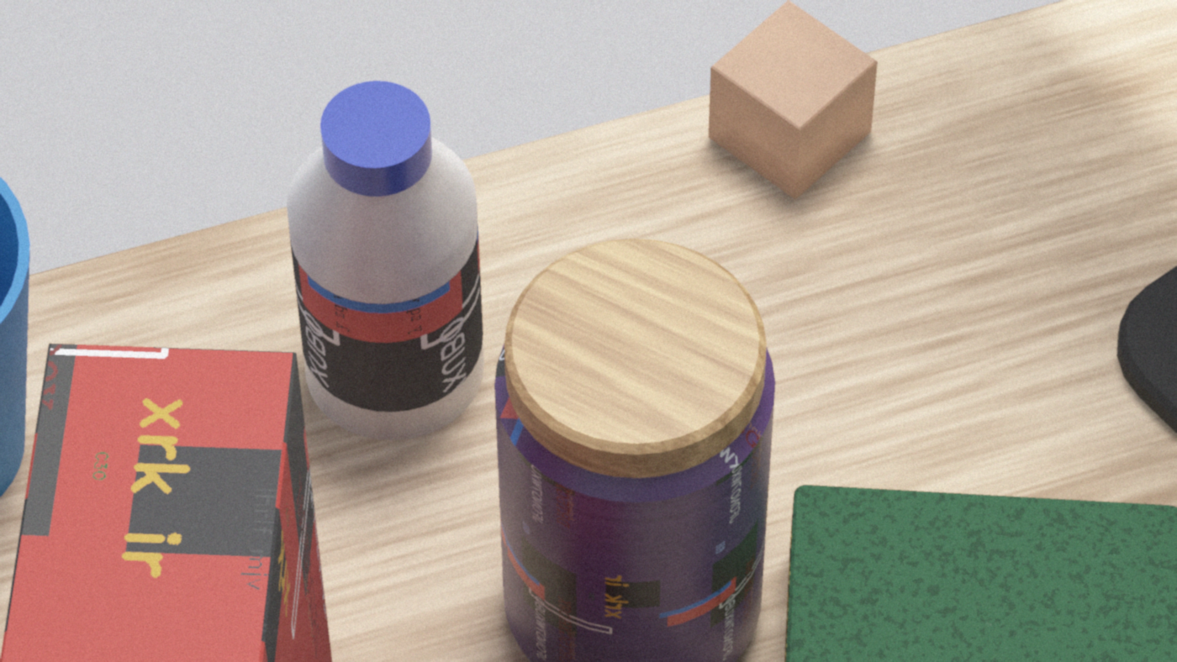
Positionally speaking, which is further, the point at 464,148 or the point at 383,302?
the point at 464,148

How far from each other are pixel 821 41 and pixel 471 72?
37.26 inches

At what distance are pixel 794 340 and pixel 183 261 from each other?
0.186 meters

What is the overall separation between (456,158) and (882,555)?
16.2 centimetres

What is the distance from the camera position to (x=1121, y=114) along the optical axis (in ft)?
3.928

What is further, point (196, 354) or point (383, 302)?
point (383, 302)

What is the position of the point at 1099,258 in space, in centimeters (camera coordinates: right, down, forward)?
(15.4, -2.2, 116.6)

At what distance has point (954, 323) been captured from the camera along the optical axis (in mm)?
1153

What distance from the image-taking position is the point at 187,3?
213.2cm

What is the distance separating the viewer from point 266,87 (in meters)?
2.098

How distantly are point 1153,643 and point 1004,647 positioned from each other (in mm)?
41

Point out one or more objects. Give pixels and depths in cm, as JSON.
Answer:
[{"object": "cube", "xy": [792, 99], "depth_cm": 115.6}]

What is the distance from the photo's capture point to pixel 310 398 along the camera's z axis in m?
1.138

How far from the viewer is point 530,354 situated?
988 mm

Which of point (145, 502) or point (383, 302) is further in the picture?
point (383, 302)

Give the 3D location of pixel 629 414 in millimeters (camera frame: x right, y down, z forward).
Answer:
(10, 21, 977)

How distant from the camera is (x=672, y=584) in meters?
1.022

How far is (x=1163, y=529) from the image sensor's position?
3.522 ft
